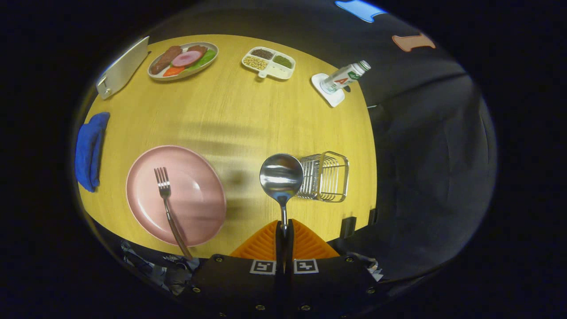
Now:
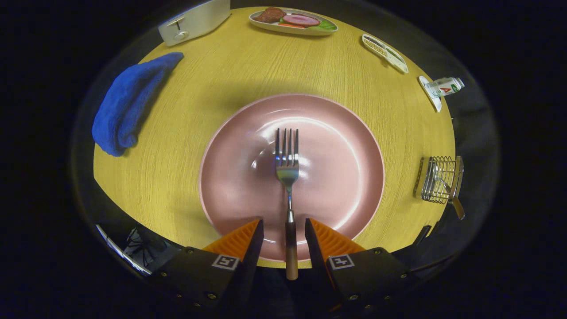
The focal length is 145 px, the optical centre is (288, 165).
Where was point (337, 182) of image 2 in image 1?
[195, 194]
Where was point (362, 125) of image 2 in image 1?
[198, 152]
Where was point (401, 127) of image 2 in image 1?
[263, 137]
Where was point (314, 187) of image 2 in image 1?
[182, 198]
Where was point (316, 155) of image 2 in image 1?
[178, 178]
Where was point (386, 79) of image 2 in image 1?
[256, 93]
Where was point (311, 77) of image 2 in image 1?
[178, 119]
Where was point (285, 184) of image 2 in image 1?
[164, 198]
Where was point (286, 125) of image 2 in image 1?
[159, 162]
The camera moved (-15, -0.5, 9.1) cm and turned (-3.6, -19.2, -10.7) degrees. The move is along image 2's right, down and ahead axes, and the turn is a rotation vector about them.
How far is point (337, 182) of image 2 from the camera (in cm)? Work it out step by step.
Match in image 1: (195, 194)
Lens distortion: too large to triangulate
Estimated depth ≈ 17.0 cm
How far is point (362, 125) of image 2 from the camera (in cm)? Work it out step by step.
Match in image 1: (198, 152)
Lens distortion: too large to triangulate
Estimated depth ≈ 14.6 cm
